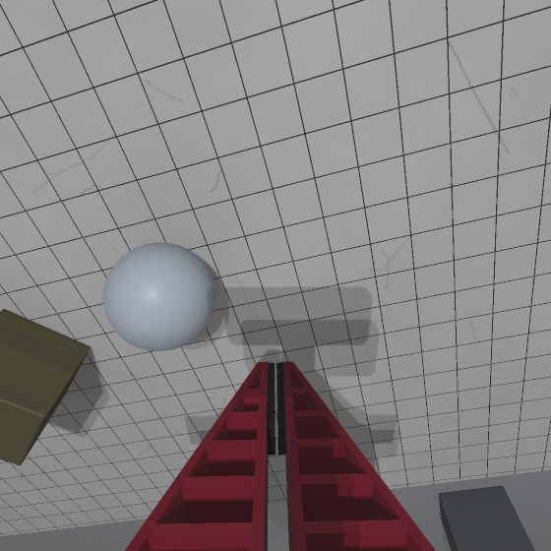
**between the cube located at (x=31, y=380) and the ball located at (x=159, y=296) which is further from camera**
the cube

**checking depth order, point (x=494, y=451) or point (x=367, y=139) nearer the camera?**
point (x=367, y=139)

**Say which is more distant from the camera: point (x=187, y=66) or point (x=45, y=487).**
point (x=45, y=487)

**Distance from point (x=367, y=139) to the cube located at (x=31, y=380)? A rough figure will do.**
~172 mm

**Determine the additional camera distance of point (x=16, y=220) over point (x=385, y=67). A rough figure will do.**
~32 mm

**Kindly provide the distance between point (x=385, y=67) and point (x=187, y=66). A rough figure will do.**
~66 mm

